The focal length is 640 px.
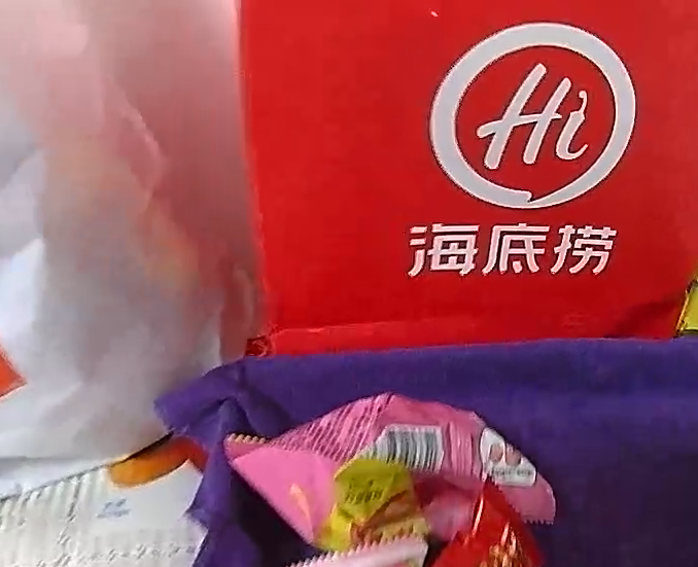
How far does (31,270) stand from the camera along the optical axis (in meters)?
0.212

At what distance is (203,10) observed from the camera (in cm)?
30.2

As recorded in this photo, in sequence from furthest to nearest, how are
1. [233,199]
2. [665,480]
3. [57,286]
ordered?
[233,199] > [665,480] > [57,286]

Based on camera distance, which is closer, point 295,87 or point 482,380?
point 295,87

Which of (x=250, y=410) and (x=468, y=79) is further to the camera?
(x=250, y=410)

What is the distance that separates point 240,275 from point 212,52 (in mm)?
123

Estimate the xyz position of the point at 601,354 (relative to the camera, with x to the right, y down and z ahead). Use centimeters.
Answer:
(12.9, 3.4, 30.5)

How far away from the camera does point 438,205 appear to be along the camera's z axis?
0.871 feet

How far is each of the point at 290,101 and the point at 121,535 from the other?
19.7cm

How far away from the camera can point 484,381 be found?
306 millimetres

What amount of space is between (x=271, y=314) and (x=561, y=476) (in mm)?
156

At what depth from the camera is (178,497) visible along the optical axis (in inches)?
10.92

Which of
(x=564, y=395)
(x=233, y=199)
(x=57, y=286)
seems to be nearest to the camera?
(x=57, y=286)

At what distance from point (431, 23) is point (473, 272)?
119 mm

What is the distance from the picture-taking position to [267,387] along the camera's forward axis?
29.3cm

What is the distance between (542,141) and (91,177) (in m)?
0.175

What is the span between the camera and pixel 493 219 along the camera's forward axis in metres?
0.270

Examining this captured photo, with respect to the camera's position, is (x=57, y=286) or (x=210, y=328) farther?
(x=210, y=328)

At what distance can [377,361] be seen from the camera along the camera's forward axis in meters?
0.302

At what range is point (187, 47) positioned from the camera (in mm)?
312

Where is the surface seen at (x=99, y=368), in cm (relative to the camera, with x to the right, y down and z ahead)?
(-10.6, 3.0, 25.3)

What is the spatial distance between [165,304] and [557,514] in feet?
0.653

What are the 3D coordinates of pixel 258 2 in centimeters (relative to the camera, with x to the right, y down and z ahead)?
(-3.6, -10.0, 20.8)
